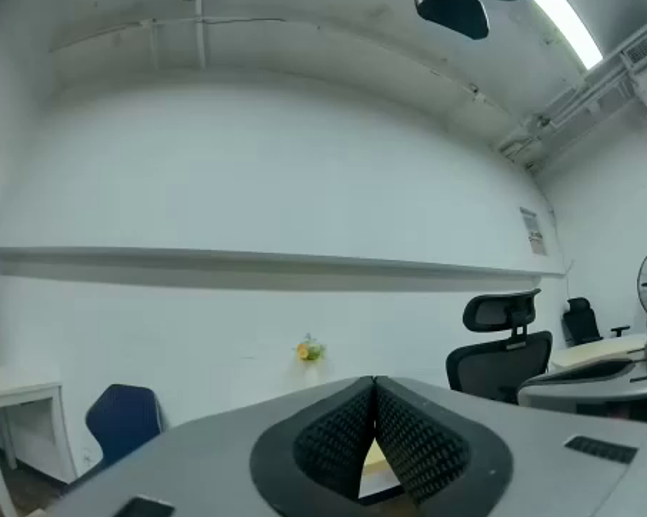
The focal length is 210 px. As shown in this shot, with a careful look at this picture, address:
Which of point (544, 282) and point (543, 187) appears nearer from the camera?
point (544, 282)

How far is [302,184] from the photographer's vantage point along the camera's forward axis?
1.31m

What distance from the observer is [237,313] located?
1.16 m

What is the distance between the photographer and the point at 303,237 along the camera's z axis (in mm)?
1190

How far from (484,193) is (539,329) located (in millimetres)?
1589

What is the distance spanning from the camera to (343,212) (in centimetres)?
129.9

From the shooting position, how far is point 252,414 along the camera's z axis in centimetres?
7.1

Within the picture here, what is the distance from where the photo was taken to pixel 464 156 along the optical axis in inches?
74.27

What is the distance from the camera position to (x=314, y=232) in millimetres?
1216

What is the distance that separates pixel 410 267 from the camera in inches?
56.22

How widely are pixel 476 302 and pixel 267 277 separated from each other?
3.520 feet

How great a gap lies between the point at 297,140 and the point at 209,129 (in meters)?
0.61

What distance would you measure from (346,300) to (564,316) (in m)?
2.81

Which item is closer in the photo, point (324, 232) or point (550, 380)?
point (550, 380)

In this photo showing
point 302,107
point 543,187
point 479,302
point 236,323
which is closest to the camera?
point 479,302

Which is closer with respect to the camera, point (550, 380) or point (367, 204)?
point (550, 380)

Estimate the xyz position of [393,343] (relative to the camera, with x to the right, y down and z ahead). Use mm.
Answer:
(429, 541, 1245)

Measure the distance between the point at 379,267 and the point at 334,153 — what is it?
859 mm

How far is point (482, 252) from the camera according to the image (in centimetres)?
146.6

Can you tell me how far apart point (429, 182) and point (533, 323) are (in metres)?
1.83

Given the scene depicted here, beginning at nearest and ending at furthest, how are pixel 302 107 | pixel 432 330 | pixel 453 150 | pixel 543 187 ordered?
pixel 432 330 → pixel 302 107 → pixel 453 150 → pixel 543 187

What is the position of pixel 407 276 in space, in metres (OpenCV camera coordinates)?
(0.591, 0.124, 1.434)

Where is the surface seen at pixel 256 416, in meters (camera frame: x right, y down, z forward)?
(-0.028, 0.058, 0.070)
